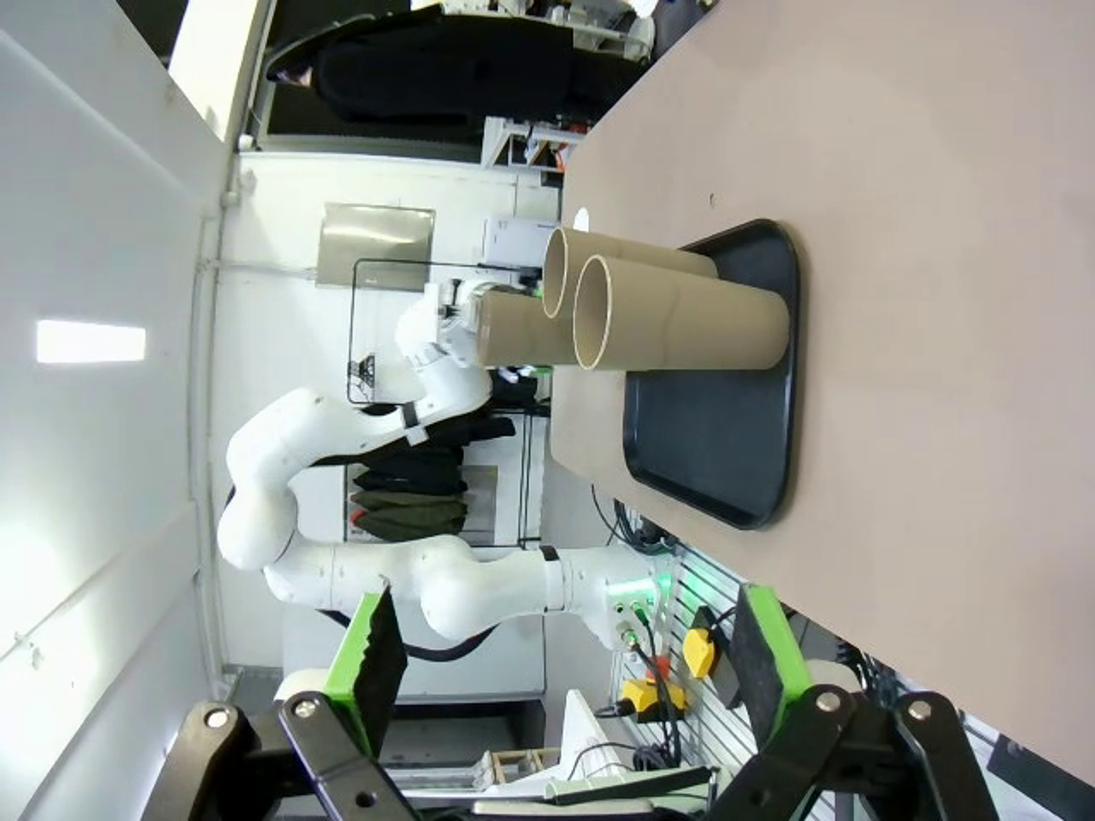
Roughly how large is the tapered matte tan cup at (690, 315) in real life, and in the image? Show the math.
Physical size ≈ 17.0 cm
Endpoints: (575, 311), (787, 320)
Size in the image = √((787 − 575)² + (320 − 311)²) = 212 px
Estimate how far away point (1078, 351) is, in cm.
22.3
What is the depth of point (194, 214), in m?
3.186
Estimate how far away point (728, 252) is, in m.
0.555
